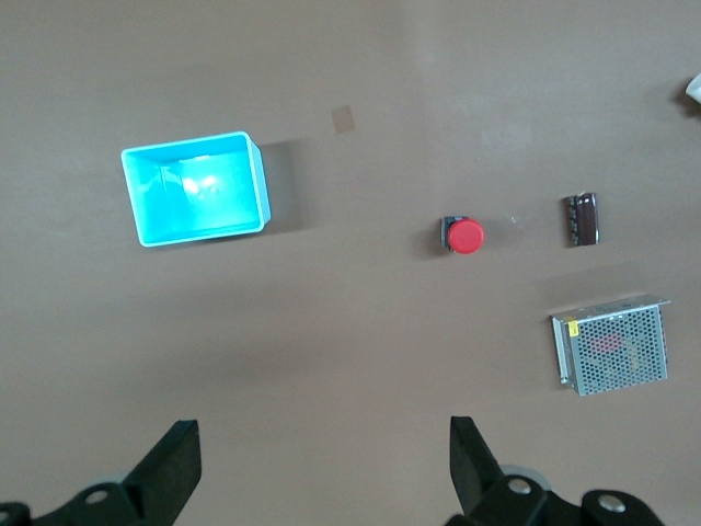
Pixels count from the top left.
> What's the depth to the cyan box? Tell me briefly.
53.2 centimetres.
